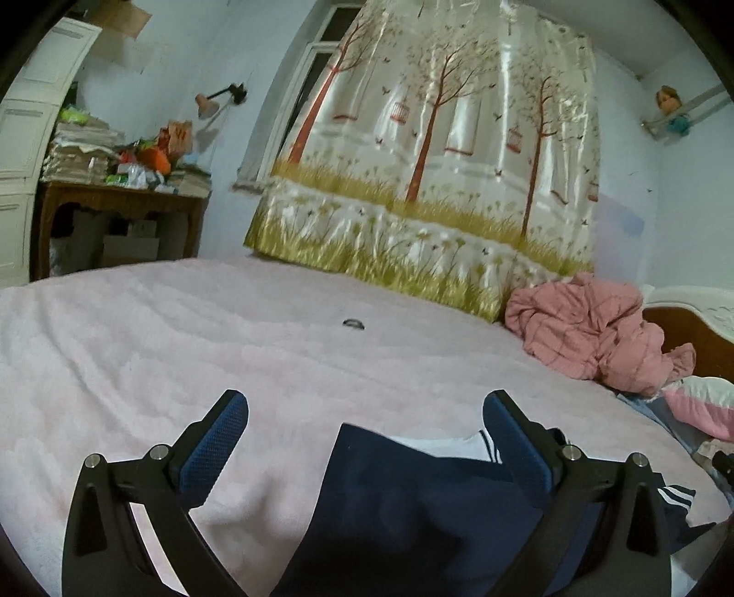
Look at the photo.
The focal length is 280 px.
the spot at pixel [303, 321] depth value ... 58.3 cm
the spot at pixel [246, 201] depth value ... 127.6 cm
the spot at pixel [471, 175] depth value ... 101.6 cm
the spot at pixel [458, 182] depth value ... 104.6 cm
